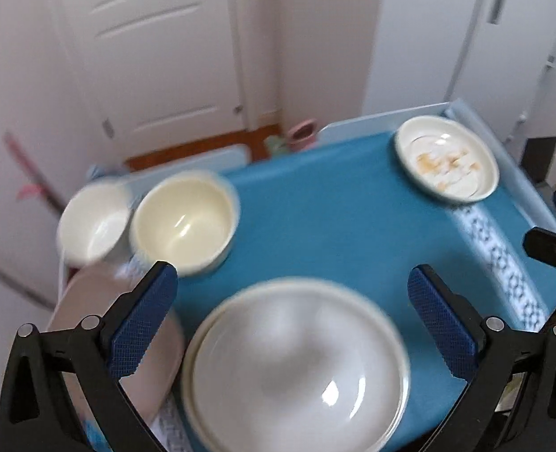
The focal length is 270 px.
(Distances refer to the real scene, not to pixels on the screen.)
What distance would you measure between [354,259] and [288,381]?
0.510 ft

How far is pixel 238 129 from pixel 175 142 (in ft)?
1.207

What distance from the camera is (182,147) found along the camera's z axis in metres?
1.470

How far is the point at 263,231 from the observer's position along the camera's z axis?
1.090 feet

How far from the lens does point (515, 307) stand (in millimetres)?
252

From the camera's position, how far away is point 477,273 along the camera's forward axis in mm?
288

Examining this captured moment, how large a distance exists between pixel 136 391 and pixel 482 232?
1.586ft

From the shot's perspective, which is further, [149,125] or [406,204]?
[149,125]

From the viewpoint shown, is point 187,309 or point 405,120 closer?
point 187,309

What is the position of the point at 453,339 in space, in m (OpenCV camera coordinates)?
(0.051, 0.036, 0.065)

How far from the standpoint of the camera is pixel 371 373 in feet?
0.765

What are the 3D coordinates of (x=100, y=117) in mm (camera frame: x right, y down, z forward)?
(-963, -540, 1163)

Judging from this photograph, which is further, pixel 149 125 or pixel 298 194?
pixel 149 125

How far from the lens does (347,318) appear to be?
266mm

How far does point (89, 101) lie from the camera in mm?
1052

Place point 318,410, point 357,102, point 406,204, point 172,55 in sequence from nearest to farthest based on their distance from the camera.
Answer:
point 318,410 → point 406,204 → point 357,102 → point 172,55

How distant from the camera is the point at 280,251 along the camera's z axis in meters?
0.318

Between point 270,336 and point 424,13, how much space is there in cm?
65.1

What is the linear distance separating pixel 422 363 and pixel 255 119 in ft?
4.623

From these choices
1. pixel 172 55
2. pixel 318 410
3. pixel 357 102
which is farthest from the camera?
pixel 172 55

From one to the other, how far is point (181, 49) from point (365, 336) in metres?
1.283

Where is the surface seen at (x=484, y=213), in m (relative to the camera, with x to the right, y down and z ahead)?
(0.317, -0.009, 0.338)

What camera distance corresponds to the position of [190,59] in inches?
41.58
